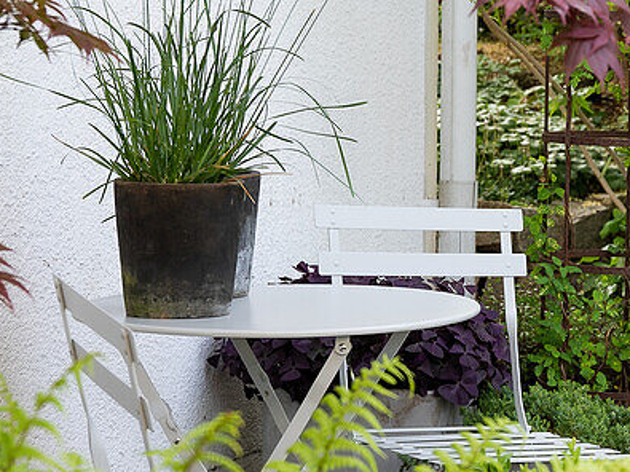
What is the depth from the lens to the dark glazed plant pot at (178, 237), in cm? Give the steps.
Edge pixels: (117, 237), (255, 237)
Actual size across the view ≈ 23.5 cm
Apparent size = 255 - 117 = 138 px
Focal length ≈ 1400 px
Depth = focal length · actual size / apparent size = 1400 · 23.5 / 138 = 238.4 cm
